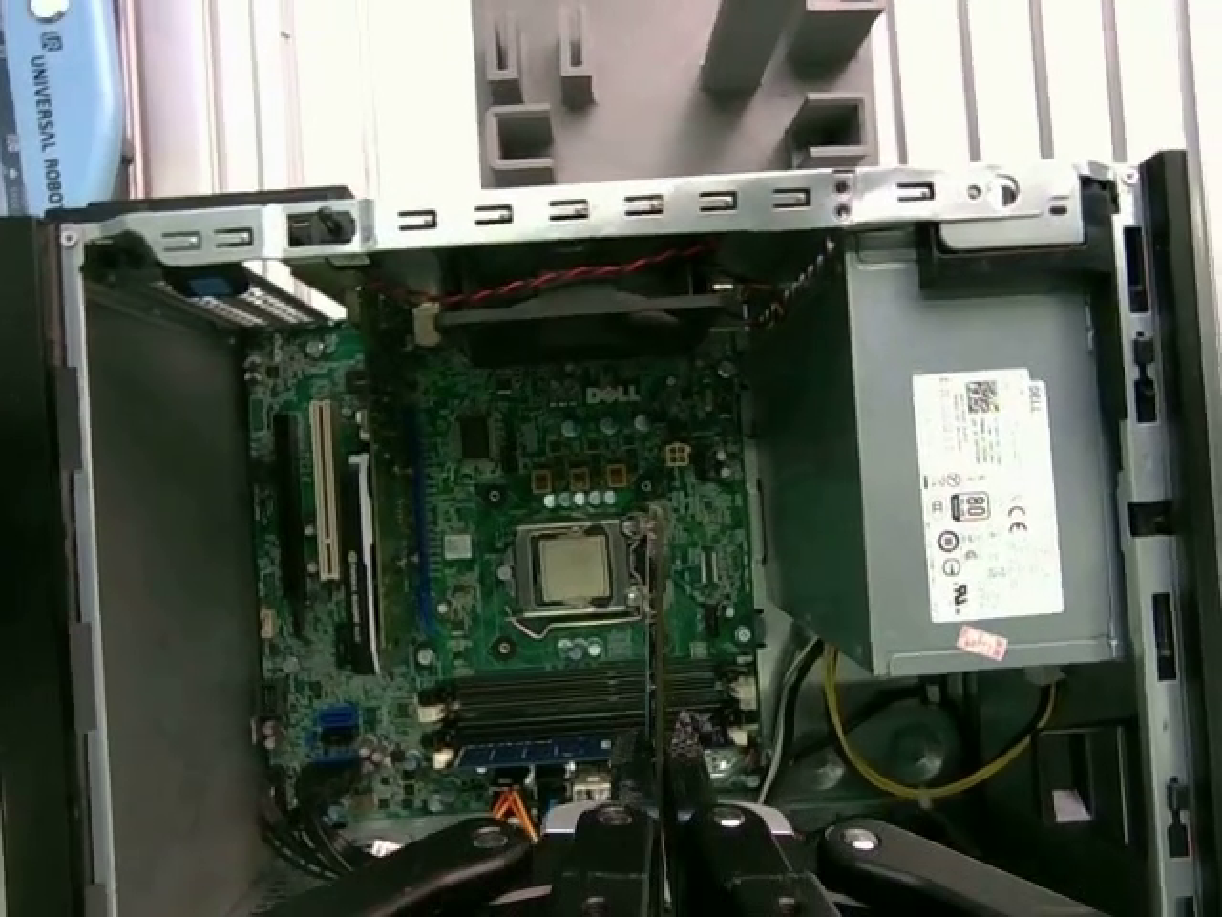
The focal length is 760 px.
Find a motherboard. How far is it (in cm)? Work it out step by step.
Pixel: (464, 545)
Edges: (258, 577), (751, 558)
Span in pixels = √((751 - 258)² + (577 - 558)²) = 493 px
True span ≈ 24.3 cm
Distance from the camera = focal length × true span / span in pixels = 760 × 24.3 / 493 = 37.5 cm
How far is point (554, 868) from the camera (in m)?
0.109
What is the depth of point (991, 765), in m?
0.313
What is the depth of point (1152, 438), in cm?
22.8
